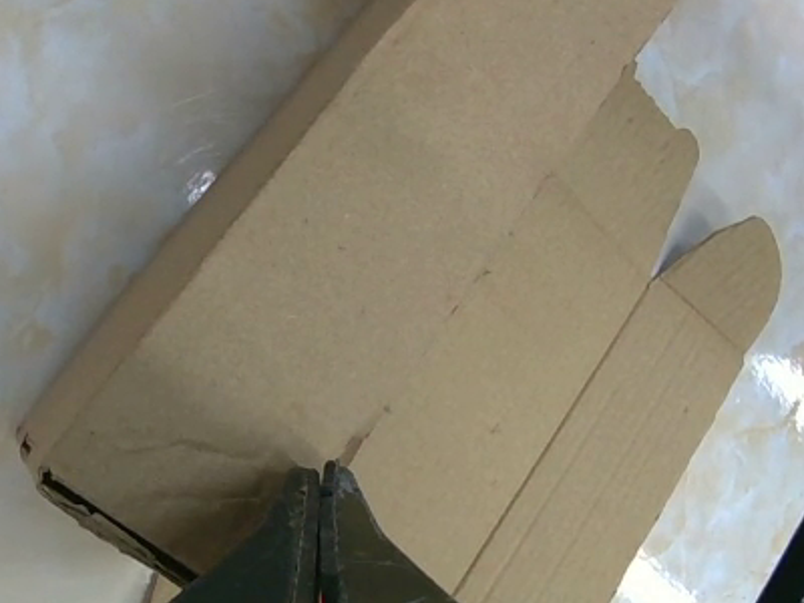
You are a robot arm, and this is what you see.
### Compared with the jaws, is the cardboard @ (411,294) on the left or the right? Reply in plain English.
Right, as far as I can tell.

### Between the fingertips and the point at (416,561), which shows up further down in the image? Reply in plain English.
In the image, the point at (416,561) appears further down.

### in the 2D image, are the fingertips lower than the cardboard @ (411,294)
Yes.

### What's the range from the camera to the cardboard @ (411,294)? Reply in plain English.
0.156 m or so.

